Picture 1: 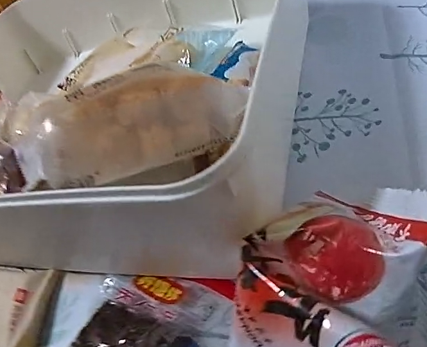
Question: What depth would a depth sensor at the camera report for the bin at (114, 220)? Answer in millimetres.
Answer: 138 mm

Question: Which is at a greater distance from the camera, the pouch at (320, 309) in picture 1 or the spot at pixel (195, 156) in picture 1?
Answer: the spot at pixel (195, 156) in picture 1

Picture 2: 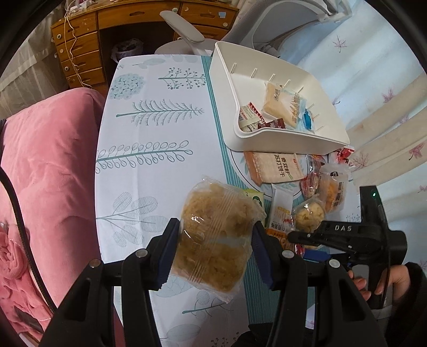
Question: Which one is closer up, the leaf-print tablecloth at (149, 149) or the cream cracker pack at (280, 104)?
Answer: the leaf-print tablecloth

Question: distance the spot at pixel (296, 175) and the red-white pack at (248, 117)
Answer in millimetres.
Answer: 144 mm

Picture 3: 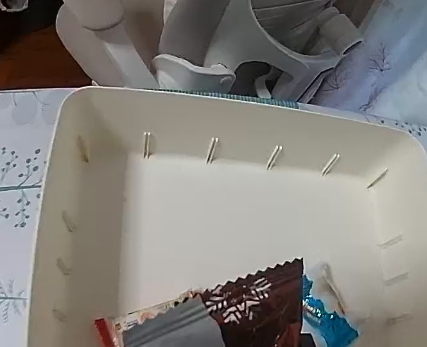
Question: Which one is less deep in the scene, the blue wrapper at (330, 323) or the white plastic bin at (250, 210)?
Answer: the blue wrapper

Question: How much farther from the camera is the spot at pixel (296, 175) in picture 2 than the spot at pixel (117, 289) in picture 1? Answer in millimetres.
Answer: 90 mm

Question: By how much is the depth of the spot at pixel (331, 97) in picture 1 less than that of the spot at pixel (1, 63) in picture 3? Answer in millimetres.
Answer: 958 mm

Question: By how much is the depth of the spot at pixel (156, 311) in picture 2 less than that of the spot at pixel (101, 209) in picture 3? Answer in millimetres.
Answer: 163 mm

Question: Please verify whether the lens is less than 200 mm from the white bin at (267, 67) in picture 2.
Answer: no

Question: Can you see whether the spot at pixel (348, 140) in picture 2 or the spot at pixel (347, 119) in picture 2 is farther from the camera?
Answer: the spot at pixel (347, 119) in picture 2

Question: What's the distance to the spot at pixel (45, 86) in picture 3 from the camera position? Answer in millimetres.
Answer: 1170 mm

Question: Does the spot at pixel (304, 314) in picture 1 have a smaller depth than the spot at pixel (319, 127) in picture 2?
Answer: yes

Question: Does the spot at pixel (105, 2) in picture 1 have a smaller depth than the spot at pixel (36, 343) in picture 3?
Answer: no

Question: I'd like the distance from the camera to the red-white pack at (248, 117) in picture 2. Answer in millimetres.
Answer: 291 mm

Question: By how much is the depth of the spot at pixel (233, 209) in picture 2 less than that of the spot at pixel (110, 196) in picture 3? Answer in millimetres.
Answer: 216 mm

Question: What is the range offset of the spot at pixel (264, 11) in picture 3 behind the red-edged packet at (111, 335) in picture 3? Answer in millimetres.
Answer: 209 mm

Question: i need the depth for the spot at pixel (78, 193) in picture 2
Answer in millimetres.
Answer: 332 mm

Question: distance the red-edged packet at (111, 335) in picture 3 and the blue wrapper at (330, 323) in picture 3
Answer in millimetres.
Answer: 178 mm

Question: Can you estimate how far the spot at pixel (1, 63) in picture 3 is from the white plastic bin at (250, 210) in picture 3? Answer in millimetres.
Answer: 1215 mm

